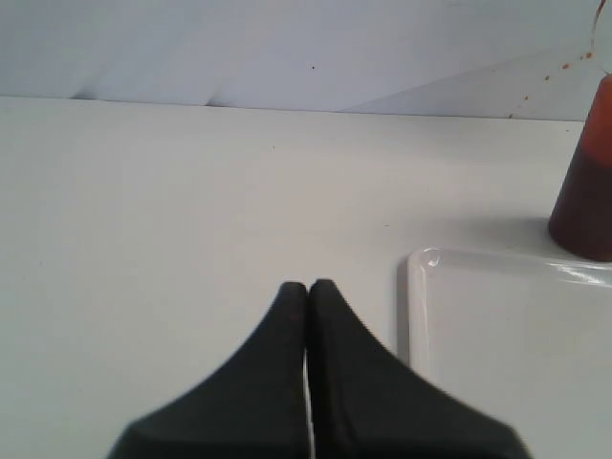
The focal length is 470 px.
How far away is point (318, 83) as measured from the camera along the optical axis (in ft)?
2.17

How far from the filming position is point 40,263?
403 millimetres

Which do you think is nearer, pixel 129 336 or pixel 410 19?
pixel 129 336

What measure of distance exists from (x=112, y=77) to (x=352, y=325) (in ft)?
2.22

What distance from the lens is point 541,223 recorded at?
462 millimetres

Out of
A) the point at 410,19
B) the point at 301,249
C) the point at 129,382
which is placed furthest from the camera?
the point at 410,19

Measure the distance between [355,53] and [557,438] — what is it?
19.55 inches

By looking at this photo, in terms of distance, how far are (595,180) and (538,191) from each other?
124 millimetres

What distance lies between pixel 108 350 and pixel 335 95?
46.3 centimetres

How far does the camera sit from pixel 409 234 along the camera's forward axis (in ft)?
1.45

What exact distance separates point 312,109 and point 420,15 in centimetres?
18.8

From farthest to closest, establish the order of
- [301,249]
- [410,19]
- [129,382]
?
[410,19], [301,249], [129,382]

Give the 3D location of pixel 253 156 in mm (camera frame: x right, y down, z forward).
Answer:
(-61, -63, 568)

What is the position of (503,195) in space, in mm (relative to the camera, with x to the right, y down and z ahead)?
(211, -14, 503)

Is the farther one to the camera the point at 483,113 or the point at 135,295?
the point at 483,113

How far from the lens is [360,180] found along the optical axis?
20.73 inches

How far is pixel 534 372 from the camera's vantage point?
12.51 inches

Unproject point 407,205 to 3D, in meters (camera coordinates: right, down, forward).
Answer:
(0.107, -0.004, 0.486)

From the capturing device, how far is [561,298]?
375mm

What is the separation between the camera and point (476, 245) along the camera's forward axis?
0.43m

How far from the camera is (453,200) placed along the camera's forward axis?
49.4 centimetres

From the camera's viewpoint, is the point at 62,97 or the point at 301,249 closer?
the point at 301,249

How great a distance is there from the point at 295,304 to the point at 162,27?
23.84 inches
